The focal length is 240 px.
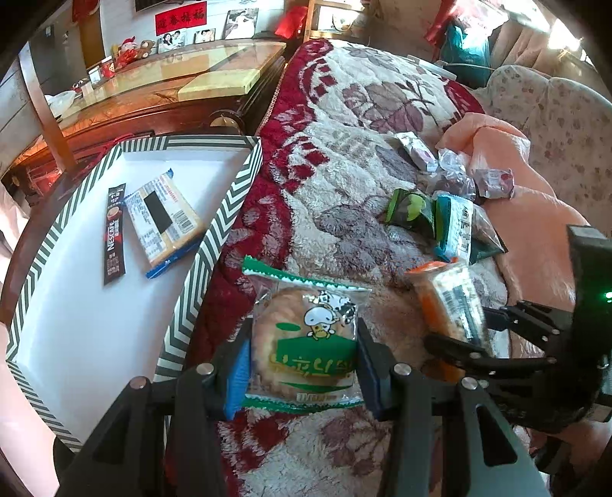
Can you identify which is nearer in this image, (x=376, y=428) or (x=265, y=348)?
(x=265, y=348)

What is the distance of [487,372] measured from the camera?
0.331ft

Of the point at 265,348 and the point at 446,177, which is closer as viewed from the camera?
the point at 265,348

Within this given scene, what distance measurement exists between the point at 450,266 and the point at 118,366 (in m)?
0.277

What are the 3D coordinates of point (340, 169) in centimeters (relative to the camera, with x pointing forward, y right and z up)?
(26.8, 4.6, 11.5)

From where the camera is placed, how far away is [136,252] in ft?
0.581

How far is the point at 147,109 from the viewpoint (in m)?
0.384

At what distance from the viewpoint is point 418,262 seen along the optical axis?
0.205 m

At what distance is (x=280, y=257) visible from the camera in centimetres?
20.0

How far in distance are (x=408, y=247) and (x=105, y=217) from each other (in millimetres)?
332

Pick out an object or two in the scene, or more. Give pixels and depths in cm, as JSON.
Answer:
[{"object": "striped box", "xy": [214, 244], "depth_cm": 16.6}, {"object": "blue cracker pack", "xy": [163, 221], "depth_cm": 17.5}, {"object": "wooden table", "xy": [172, 91], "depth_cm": 36.4}, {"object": "Nescafe stick", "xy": [114, 233], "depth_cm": 17.9}]

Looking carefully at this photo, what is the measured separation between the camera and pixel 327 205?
24.0 cm

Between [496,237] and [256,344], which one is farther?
[496,237]

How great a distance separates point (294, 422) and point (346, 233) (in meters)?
0.171

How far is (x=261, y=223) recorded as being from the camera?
0.738 feet

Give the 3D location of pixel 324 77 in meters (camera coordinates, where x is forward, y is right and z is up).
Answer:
(0.351, 0.042, 0.361)

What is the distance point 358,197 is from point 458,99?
461 millimetres

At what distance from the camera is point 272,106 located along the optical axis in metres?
0.369
